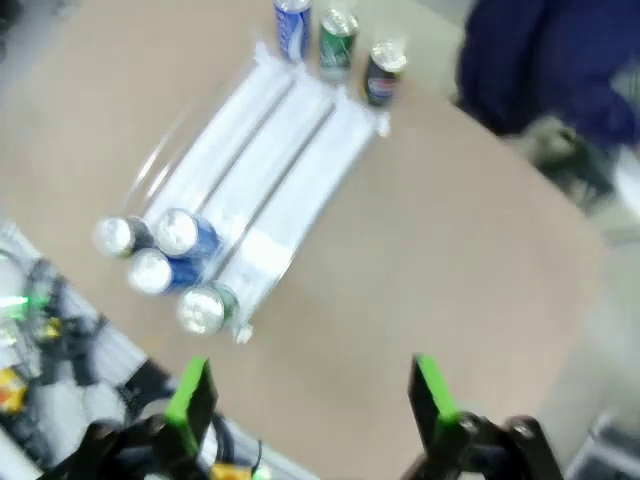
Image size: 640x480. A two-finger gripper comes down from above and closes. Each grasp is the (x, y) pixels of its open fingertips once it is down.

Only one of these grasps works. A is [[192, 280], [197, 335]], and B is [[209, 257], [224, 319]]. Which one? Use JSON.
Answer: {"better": "A", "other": "finger_hits_object"}

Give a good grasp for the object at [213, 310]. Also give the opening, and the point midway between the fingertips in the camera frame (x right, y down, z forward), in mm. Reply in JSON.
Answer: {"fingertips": [[199, 277], [217, 338]], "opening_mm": 73, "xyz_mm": [-128, 68, 400]}

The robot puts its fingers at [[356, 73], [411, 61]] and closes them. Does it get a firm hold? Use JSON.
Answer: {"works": true}

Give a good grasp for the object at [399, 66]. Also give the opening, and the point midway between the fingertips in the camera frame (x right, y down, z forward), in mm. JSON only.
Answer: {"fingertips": [[360, 59], [408, 76]], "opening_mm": 69, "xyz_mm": [88, -248, 453]}

